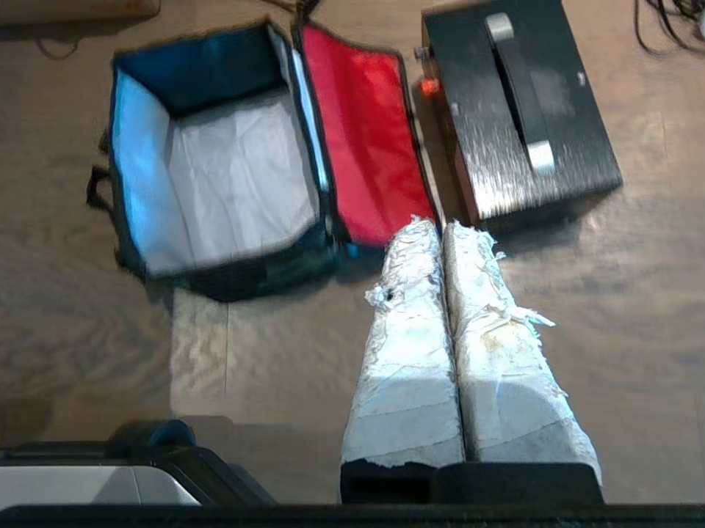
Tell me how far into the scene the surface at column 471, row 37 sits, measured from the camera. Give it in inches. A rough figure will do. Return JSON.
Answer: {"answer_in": 21}
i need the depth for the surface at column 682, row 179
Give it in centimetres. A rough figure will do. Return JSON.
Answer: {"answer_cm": 59}
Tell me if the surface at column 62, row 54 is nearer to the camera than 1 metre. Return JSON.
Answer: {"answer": true}
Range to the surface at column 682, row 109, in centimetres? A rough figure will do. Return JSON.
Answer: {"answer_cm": 61}
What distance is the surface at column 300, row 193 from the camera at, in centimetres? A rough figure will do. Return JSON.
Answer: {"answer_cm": 66}
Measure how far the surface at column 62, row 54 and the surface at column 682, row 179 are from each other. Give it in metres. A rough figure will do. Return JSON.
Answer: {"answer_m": 0.92}
